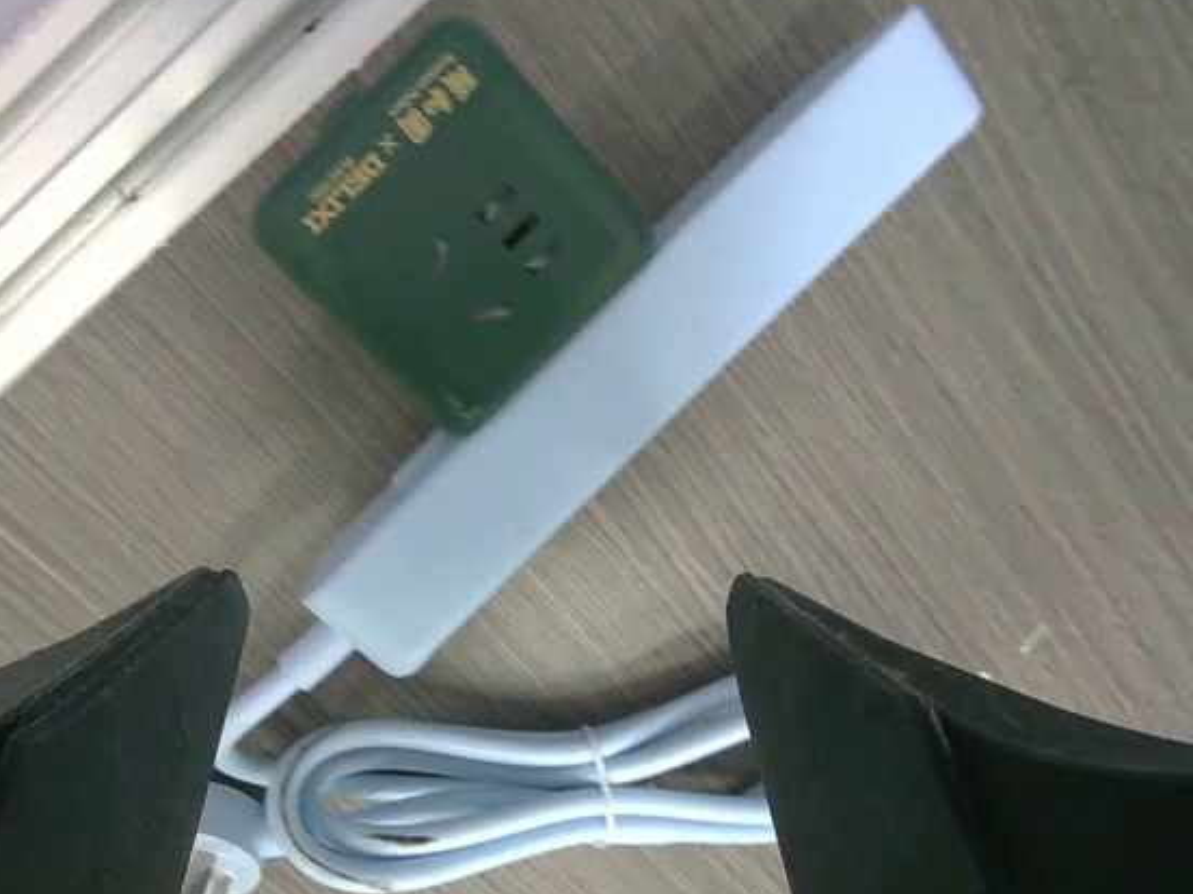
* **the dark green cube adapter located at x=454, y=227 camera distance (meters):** 0.16
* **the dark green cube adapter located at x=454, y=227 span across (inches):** 2
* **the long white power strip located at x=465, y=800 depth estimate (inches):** 9
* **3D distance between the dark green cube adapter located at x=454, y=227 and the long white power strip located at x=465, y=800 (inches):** 6
